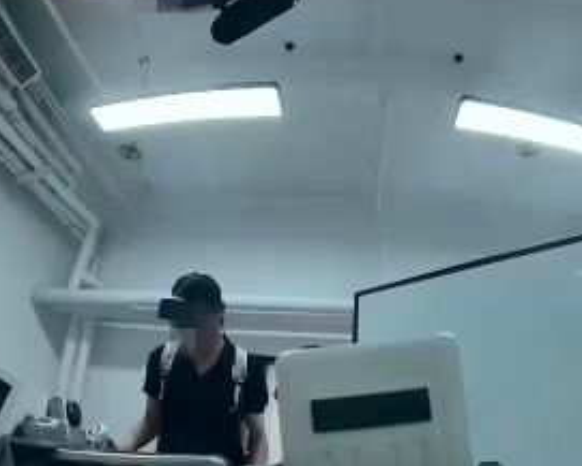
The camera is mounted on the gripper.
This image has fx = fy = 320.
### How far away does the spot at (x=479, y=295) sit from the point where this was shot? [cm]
The spot at (x=479, y=295) sits about 74.5 centimeters away.

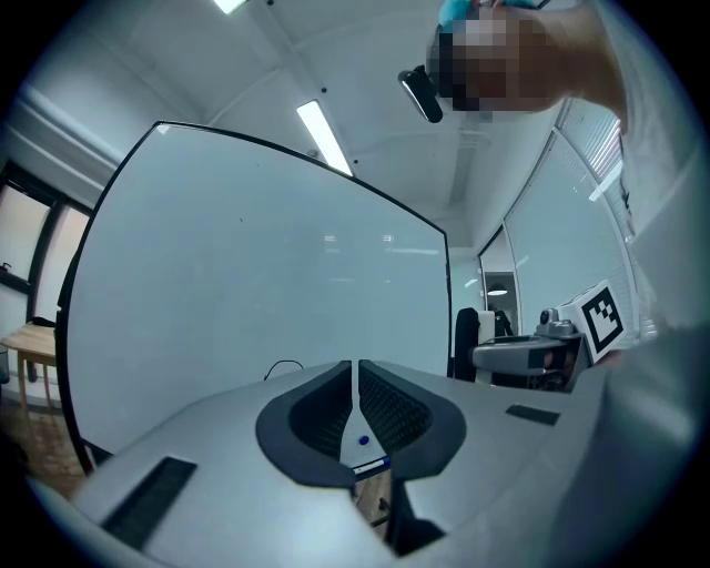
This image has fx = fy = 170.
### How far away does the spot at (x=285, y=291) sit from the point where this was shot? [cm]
The spot at (x=285, y=291) sits about 34.4 centimeters away.

